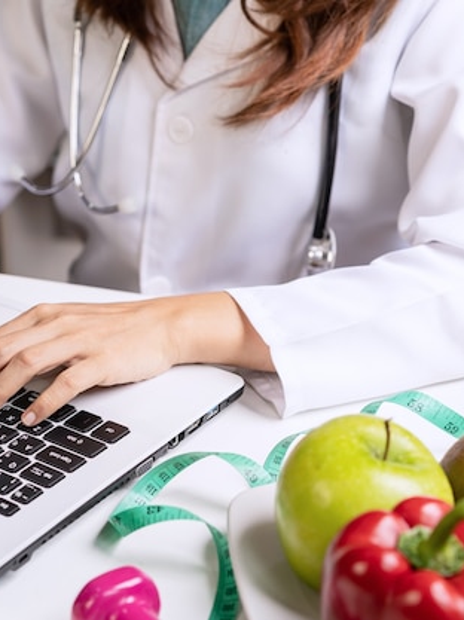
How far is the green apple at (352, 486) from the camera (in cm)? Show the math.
Opposite edges: (282, 549), (433, 454)
Real size ≈ 10.6 cm
Size in pixels = √((433 - 282)² + (549 - 454)²) = 178 px
Focal length ≈ 1100 px
Depth = focal length · real size / size in pixels = 1100 · 10.6 / 178 = 65.5 cm
